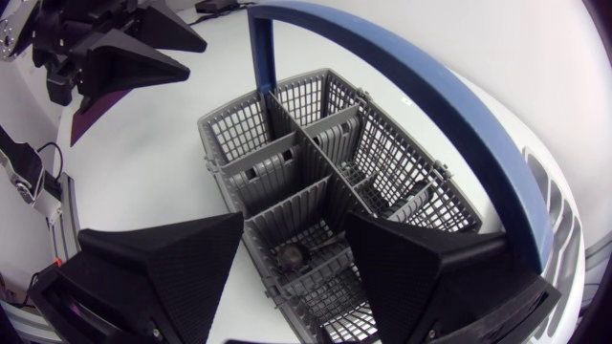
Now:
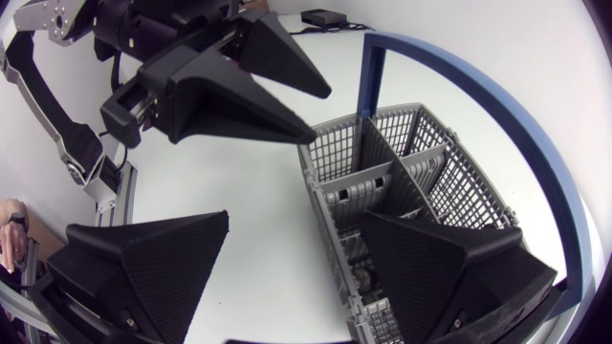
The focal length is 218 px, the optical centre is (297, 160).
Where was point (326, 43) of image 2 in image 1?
[219, 26]
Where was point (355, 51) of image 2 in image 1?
[244, 27]
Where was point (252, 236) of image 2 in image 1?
[173, 190]
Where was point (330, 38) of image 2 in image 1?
[222, 21]
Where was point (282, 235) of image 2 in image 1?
[196, 181]
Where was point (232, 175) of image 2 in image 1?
[149, 150]
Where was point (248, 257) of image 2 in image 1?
[173, 208]
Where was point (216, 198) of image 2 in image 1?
[140, 173]
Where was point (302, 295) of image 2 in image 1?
hidden
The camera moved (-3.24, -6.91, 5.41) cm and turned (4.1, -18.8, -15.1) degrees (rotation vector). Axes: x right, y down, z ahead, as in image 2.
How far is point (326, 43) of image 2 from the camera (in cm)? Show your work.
Match in image 1: (219, 26)
Lens distortion: too large to triangulate
Estimated depth ≈ 68.0 cm
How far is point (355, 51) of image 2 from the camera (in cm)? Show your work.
Match in image 1: (244, 27)
Lens distortion: too large to triangulate
Estimated depth ≈ 61.0 cm
